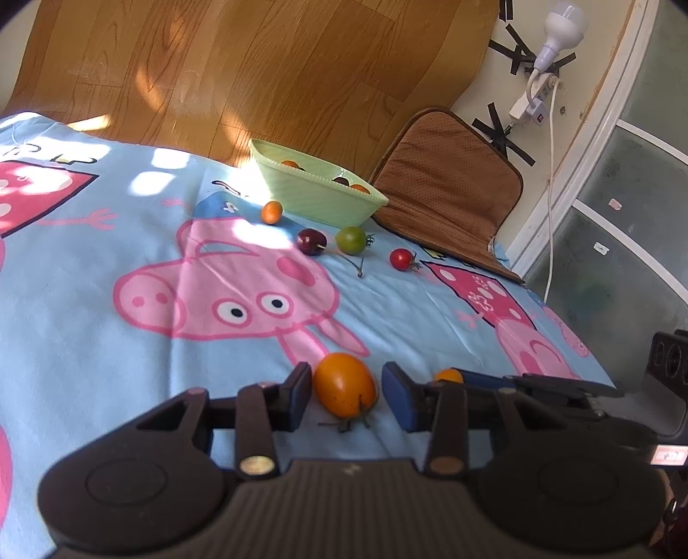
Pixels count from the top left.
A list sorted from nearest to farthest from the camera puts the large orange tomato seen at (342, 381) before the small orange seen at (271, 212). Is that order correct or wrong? correct
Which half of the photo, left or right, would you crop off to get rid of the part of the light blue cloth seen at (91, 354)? left
